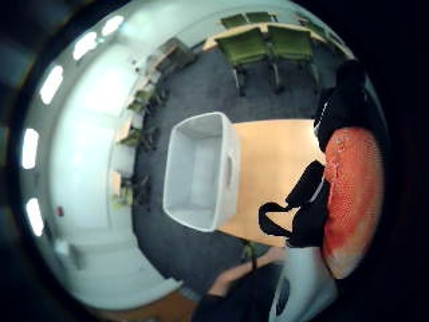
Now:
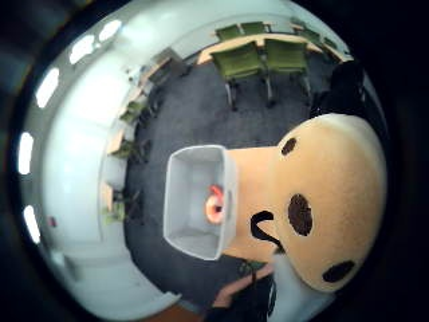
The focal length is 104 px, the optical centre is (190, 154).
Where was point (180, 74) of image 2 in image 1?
[187, 63]
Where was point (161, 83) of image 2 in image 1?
[168, 72]
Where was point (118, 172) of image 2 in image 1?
[127, 159]
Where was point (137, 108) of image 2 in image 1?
[145, 97]
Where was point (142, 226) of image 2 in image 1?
[150, 211]
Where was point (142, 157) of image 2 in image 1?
[151, 145]
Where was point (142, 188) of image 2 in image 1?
[150, 174]
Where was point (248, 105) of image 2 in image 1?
[256, 91]
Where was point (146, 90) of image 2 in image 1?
[153, 79]
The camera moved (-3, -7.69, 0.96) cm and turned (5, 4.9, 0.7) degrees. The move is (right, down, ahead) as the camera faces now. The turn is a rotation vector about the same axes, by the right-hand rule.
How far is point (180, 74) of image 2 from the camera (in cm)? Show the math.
In image 1: (187, 63)
Lens distortion: too large to triangulate
Depth: about 240.3 cm
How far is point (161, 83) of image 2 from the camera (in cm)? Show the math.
In image 1: (168, 72)
Lens distortion: too large to triangulate
Depth: about 291.4 cm
